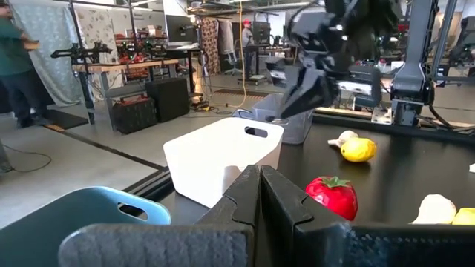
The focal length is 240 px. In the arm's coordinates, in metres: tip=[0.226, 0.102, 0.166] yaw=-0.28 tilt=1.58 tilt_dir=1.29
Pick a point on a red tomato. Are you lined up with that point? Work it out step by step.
Red tomato: pixel (329, 189)
Where the gripper would land, going straight down: below the picture
Offset right in the picture ≈ 0.100 m
Offset up in the picture ≈ 0.169 m
Picture right, in the arm's axes = (cos(yaw), sin(yaw)) = (cos(-0.28), sin(-0.28)) = (0.961, -0.276)
Picture up, in the arm's axes = (-sin(yaw), cos(yaw)) = (0.276, 0.961)
Move = offset right · picture right + offset up · picture up = 0.100 · (0.961, -0.276) + 0.169 · (0.276, 0.961) = (0.143, 0.135) m
Goal = tip + move = (0.226, 0.102) + (0.143, 0.135) = (0.369, 0.237) m
Length of the move = √(0.143² + 0.135²) = 0.197 m
Lined up (within 0.02 m)? 0.197 ≥ 0.02, so no
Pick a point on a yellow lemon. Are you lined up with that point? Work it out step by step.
Yellow lemon: pixel (358, 147)
Where the gripper would land, going straight down: below the picture
Offset right in the picture ≈ 0.219 m
Offset up in the picture ≈ 0.340 m
Picture right, in the arm's axes = (cos(yaw), sin(yaw)) = (cos(-0.28), sin(-0.28)) = (0.961, -0.276)
Picture up, in the arm's axes = (-sin(yaw), cos(yaw)) = (0.276, 0.961)
Move = offset right · picture right + offset up · picture up = 0.219 · (0.961, -0.276) + 0.340 · (0.276, 0.961) = (0.304, 0.266) m
Goal = tip + move = (0.226, 0.102) + (0.304, 0.266) = (0.530, 0.368) m
Length of the move = √(0.304² + 0.266²) = 0.404 m
Lined up (within 0.02 m)? 0.404 ≥ 0.02, so no
